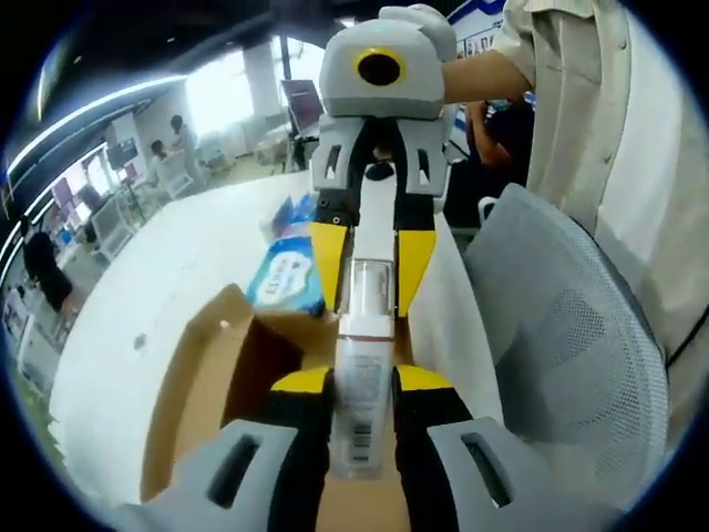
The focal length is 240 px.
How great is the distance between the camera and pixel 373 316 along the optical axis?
0.11m

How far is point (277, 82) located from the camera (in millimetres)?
3344

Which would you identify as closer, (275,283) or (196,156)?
(275,283)

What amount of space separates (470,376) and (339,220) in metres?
0.23

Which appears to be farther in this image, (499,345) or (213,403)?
(499,345)

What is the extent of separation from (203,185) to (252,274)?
3876mm

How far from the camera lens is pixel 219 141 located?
139.67 inches

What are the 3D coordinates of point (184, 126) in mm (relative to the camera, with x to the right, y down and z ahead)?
(-3988, -3052, 3381)

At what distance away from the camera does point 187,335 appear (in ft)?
0.84

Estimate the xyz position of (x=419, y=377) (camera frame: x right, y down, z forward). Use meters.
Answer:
(0.025, 0.050, 0.092)

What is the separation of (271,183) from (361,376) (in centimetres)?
77.0

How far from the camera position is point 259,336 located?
0.22 m

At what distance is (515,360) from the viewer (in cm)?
24.1

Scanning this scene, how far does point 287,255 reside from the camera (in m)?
0.37

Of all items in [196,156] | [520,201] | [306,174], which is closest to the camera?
[520,201]

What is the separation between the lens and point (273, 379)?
22.0cm

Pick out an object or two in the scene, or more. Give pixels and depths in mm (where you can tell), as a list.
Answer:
- grey mesh chair [565, 333]
- beige shirt [599, 122]
- clear pump bottle [363, 377]
- open cardboard shoe box [212, 366]: 233 mm
- blue wipes packet [286, 272]: 338 mm

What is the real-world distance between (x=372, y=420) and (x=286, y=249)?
33.5cm
